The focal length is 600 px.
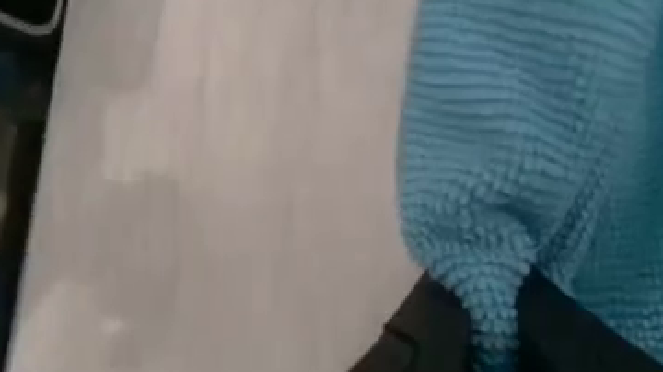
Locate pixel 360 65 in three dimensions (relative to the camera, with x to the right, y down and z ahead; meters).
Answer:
(0.007, -0.027, 0.132)

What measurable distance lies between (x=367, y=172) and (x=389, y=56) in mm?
26

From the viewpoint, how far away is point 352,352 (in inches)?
4.86

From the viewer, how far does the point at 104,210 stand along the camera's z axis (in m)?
0.15

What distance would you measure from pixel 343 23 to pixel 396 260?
55 mm

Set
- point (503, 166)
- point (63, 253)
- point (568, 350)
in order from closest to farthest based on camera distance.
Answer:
point (568, 350) < point (503, 166) < point (63, 253)

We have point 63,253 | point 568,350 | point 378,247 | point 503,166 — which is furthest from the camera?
point 63,253

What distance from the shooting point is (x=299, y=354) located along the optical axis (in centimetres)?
12.8

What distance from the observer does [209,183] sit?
14.4 centimetres

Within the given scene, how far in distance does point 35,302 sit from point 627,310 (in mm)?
138

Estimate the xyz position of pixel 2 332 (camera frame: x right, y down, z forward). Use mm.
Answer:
(-81, 36, 164)

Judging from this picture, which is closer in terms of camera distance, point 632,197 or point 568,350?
point 568,350

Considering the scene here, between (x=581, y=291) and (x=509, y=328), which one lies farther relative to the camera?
(x=581, y=291)

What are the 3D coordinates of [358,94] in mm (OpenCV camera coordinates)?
(6, -20, 131)

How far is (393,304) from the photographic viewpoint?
121 mm

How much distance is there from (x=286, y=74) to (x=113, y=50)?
0.05 metres

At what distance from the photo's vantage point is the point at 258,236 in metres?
0.14

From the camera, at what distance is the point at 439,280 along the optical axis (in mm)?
90

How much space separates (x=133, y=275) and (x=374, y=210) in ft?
0.20

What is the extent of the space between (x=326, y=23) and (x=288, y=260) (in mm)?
54

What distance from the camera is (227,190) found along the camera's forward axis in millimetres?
142

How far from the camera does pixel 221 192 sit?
0.466 ft

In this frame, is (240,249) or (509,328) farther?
(240,249)
